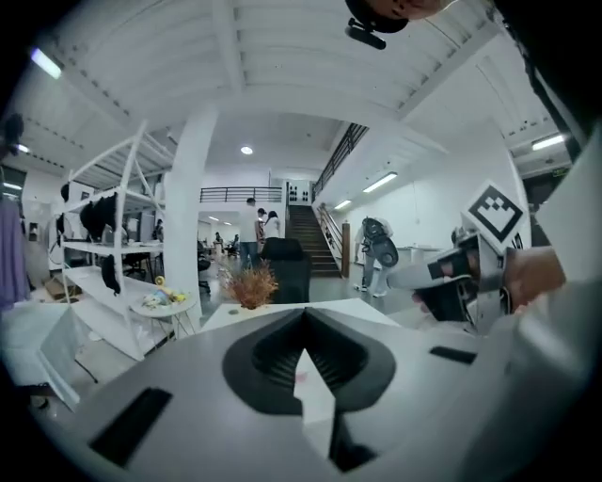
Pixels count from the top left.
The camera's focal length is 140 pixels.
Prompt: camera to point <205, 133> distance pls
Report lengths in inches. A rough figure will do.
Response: 43 in from the camera.

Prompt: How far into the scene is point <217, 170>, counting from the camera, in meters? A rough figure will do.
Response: Depth: 5.61 m.

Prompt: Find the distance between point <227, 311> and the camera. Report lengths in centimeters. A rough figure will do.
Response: Somewhere near 60 cm.

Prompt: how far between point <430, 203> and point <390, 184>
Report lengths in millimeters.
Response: It's about 1247 mm.

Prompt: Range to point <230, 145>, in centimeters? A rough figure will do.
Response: Somewhere near 478 cm.

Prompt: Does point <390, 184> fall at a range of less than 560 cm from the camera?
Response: Yes.

